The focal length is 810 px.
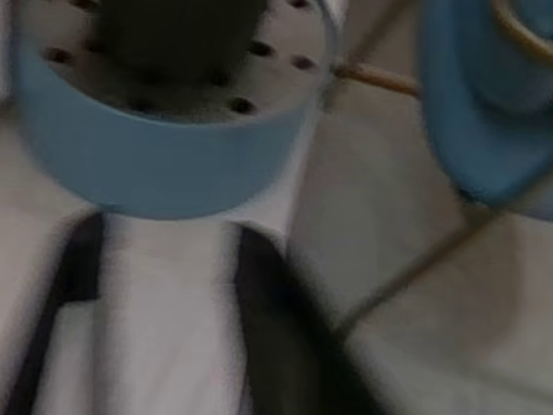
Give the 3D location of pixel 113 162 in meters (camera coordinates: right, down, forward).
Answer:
(-0.058, -0.016, 0.283)

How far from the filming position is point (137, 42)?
0.270 m

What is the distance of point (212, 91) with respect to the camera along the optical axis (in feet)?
0.923

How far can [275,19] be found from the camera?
31.1cm

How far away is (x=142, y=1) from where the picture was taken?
258 millimetres

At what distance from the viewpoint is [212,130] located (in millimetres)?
274

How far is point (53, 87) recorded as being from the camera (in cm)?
27.2

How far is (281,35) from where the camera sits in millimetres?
307

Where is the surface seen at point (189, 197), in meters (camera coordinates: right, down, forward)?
(-0.033, -0.004, 0.300)

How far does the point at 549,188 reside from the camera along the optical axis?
0.915 metres

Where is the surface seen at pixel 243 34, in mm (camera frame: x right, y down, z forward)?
(-12, -57, 278)

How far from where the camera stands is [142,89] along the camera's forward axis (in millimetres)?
274
